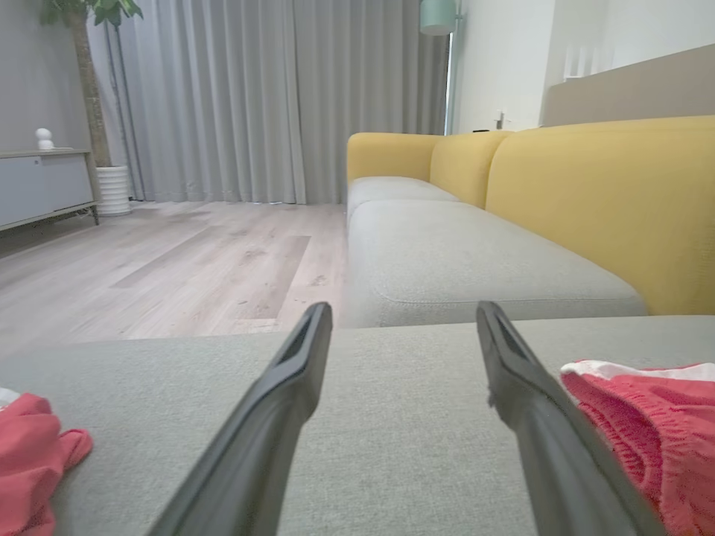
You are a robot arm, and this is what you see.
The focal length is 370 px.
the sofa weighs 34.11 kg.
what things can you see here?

there's a sofa, curtains, a potted plant, a low cabinet, a lamp, some red and white fabric and two gripper fingers.

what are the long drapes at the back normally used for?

blocking light and giving privacy

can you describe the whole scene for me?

it's a bright living room with a pale wooden floor, a yellow and grey sofa on the right and closed grey curtains at the back. a tall plant in a white pot stands by a low cabinet on the left. up close, two dark gripper fingers reach over a grey fabric surface with red and white cloth on either side.

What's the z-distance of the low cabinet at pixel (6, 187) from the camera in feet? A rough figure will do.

about 6 feet

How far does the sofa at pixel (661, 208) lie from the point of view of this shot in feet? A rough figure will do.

about 2 feet

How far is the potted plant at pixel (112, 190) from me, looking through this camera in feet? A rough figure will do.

about 10 feet

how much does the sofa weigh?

the sofa weighs 34.11 kg.

